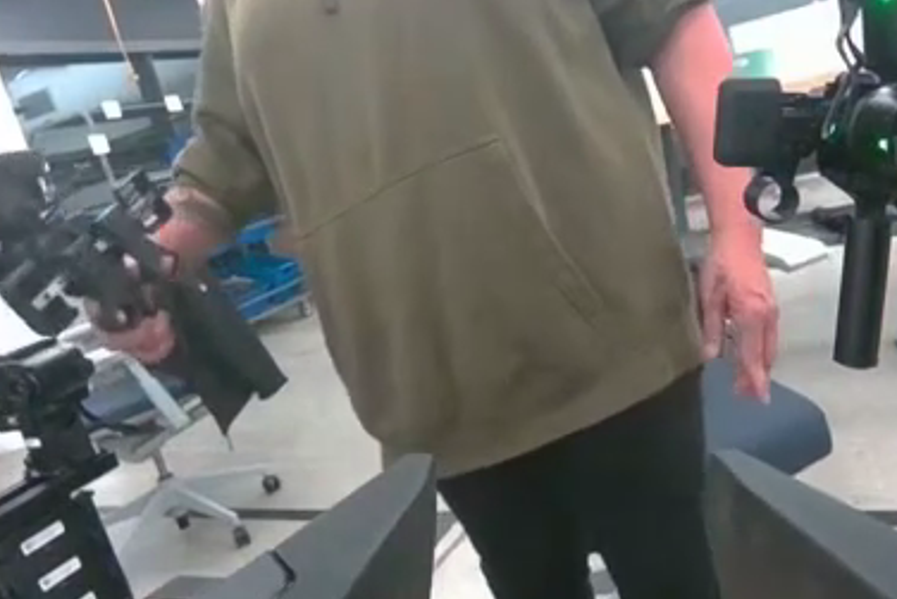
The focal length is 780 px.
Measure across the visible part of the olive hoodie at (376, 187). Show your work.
True size ~ 42.0 cm
Edge pixels: (184, 187), (664, 187)
Size in the image = 664 - 184 = 480 px
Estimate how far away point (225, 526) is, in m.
2.421
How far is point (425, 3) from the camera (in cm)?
55.8
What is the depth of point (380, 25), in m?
0.566
